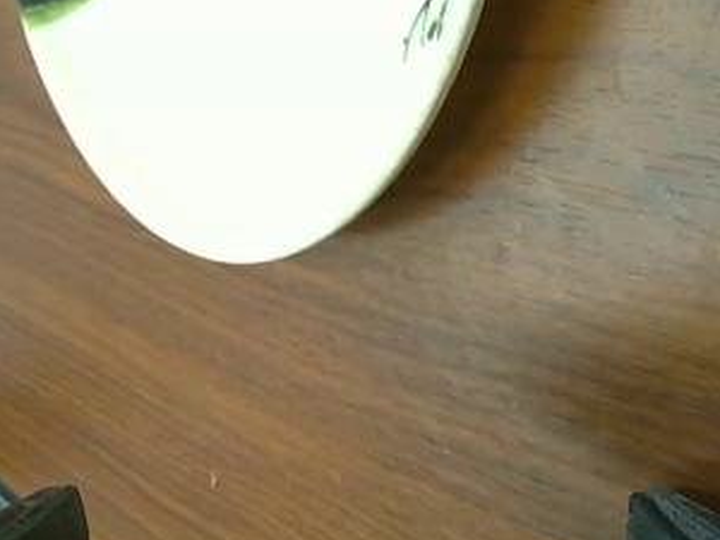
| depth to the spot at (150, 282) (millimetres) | 251 |
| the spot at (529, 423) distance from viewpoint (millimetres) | 163 |
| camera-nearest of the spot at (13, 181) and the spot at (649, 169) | spot at (649, 169) |
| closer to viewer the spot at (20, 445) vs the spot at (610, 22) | spot at (610, 22) |
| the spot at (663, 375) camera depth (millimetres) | 142 |
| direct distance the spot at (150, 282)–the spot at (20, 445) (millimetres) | 137 |
